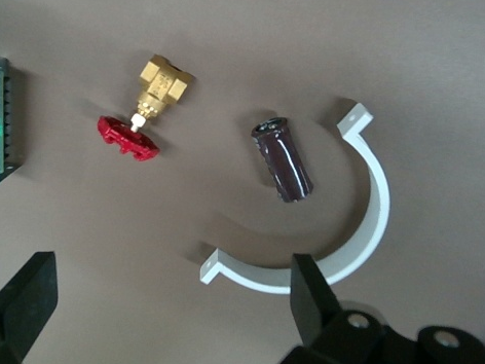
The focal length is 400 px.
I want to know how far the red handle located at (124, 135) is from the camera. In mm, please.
293 mm

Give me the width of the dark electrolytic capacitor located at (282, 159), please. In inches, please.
1.0 in

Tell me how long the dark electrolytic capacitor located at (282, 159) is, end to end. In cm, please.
6.6 cm

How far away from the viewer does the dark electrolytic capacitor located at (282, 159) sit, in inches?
11.9 in

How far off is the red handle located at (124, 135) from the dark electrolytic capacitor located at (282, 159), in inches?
4.7 in

